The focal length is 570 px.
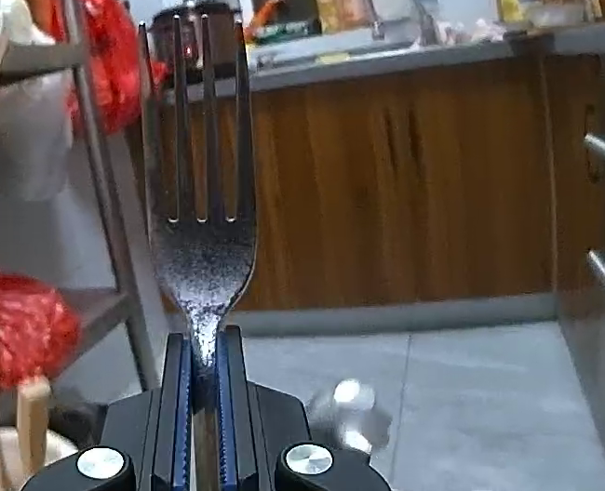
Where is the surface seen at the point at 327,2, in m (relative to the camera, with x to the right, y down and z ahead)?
(0.113, -0.891, 1.987)

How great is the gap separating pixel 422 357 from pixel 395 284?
228 millimetres

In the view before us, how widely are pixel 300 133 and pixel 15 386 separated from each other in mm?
1084

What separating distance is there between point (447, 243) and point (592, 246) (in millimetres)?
503

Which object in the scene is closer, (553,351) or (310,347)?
(553,351)

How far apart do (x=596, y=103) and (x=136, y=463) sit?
1.07 metres

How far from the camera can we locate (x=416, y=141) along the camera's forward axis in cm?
148.2

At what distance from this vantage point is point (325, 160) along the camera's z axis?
155.0 centimetres

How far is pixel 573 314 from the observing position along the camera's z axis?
130.4 centimetres

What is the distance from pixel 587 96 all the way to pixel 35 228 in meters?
1.22

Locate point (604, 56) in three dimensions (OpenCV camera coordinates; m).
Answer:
(0.522, -0.302, 0.836)

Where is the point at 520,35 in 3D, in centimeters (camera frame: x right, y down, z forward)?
(55.3, -49.8, 127.4)

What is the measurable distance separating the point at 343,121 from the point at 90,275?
78.7cm

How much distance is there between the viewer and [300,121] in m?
1.53

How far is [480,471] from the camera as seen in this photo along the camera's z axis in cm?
104.9

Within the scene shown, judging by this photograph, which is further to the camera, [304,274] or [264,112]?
[304,274]

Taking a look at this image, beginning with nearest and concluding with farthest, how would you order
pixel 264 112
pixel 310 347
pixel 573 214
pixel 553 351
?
pixel 573 214, pixel 553 351, pixel 264 112, pixel 310 347

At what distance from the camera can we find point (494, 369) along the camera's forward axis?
4.561ft

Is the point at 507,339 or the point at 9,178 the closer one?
the point at 9,178

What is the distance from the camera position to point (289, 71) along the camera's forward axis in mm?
1482

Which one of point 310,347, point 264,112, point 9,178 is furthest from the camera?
point 310,347

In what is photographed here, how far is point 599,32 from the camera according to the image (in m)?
0.75

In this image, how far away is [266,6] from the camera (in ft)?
6.72
